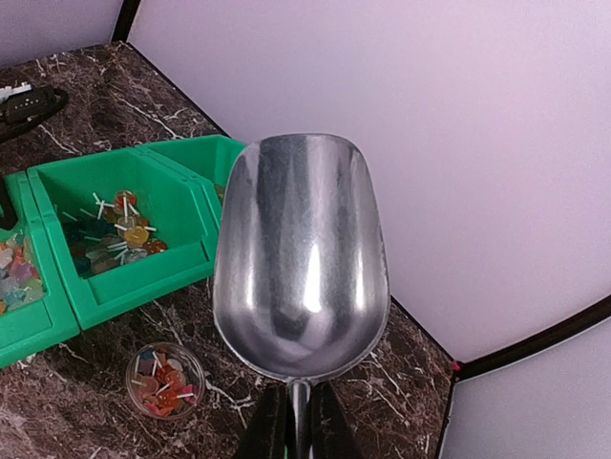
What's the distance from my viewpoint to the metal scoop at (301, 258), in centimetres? 10.2 centimetres
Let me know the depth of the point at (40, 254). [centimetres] 15.5 centimetres
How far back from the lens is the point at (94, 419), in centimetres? 26.5 centimetres
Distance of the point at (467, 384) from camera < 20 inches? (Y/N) N
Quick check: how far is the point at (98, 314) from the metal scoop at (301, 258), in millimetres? 146 millimetres
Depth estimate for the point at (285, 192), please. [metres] 0.110 metres
